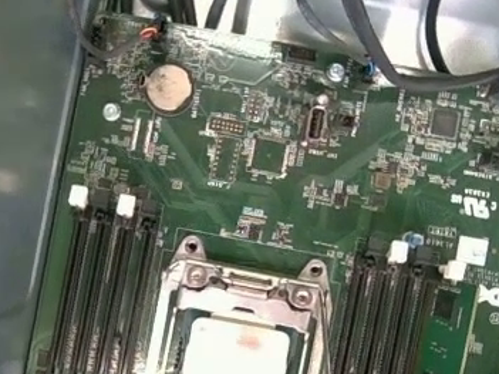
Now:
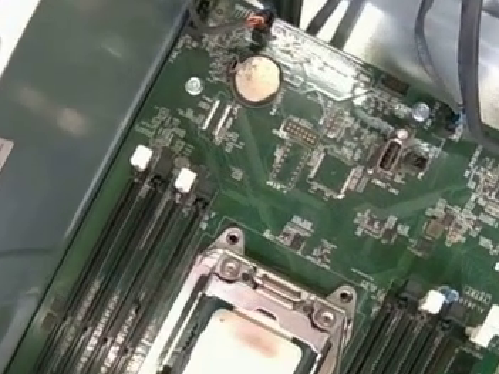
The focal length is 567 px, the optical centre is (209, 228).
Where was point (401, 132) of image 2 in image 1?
[321, 98]
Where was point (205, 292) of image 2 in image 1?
[179, 306]
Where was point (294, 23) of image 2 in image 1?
[191, 22]
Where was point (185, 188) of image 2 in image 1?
[128, 213]
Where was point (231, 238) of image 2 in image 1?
[189, 247]
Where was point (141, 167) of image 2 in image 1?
[81, 205]
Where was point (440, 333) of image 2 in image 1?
[416, 279]
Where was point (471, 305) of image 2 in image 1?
[439, 242]
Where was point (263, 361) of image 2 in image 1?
[254, 356]
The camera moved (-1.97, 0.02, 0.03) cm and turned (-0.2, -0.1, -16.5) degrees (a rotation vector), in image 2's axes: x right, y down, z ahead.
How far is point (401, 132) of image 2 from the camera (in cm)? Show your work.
Match in image 1: (321, 98)
Lens distortion: small
Without the rotation = (321, 98) rotated by (0.2, 0.1, 16.5) degrees = (355, 133)
Disparity in x = 355 − 401 = -46 px
Pixels from centre = 355 − 209 = 146 px
Depth = (focal length × move right − pixels from centre × move ahead) ÷ disparity = (567 × (-1.97) − 146 × 0.03) ÷ (-46) = (-1116.99 − 4.38) ÷ (-46) = -1121.37 ÷ (-46) = 24.4 cm
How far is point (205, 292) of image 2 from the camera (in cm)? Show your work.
Match in image 1: (179, 306)
Lens distortion: small
Without the rotation = (179, 306) rotated by (0.2, 0.1, 16.5) degrees = (159, 292)
Disparity in x = 159 − 205 = -46 px
Pixels from centre = 159 − 209 = -50 px
Depth = (focal length × move right − pixels from centre × move ahead) ÷ disparity = (567 × (-1.97) − (-50) × 0.03) ÷ (-46) = (-1116.99 − (-1.5)) ÷ (-46) = -1115.49 ÷ (-46) = 24.2 cm
